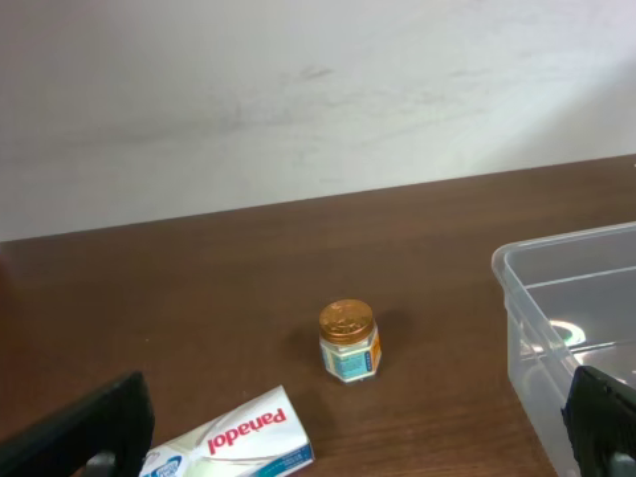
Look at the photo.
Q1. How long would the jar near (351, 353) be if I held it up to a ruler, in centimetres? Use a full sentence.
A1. Judging from the image, the jar near (351, 353) is about 6.1cm long.

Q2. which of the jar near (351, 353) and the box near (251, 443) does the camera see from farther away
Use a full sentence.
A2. Given the jar near (351, 353) and the box near (251, 443), the farther one from the lens is the jar.

